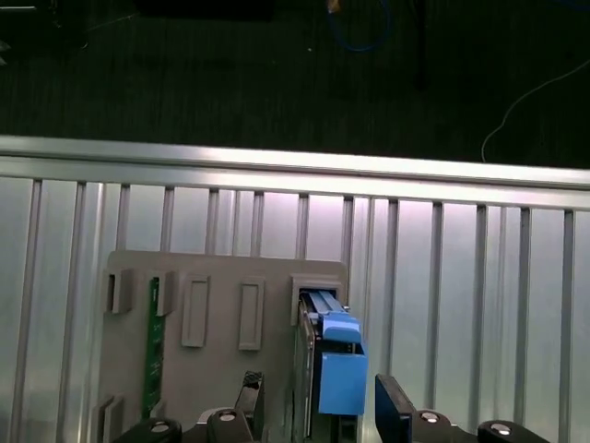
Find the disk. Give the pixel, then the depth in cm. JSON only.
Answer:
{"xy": [334, 365], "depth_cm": 16.1}

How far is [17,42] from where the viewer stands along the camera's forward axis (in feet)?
3.613

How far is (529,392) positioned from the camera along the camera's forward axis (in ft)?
1.040

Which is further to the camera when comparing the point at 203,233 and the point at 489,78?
the point at 489,78

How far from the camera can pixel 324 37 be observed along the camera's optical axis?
112.6cm

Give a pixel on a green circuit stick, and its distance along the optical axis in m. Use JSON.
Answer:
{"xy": [153, 347], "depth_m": 0.291}

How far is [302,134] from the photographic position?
1.095 metres

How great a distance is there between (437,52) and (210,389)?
3.851 feet

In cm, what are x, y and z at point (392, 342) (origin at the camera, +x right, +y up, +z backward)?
(8.4, -10.2, -31.6)

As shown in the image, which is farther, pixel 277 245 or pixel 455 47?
pixel 455 47

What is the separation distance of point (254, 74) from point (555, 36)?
94.3cm

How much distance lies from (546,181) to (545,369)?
0.166 meters

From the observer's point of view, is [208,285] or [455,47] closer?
[208,285]

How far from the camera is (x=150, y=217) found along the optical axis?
1.047 feet

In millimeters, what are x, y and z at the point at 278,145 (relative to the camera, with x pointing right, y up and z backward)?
(-49, 241, -1090)

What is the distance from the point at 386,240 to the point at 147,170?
0.220 m

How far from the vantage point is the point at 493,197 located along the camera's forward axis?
1.059 ft

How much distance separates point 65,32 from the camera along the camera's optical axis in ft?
3.628

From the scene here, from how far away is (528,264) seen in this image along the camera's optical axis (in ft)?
1.055
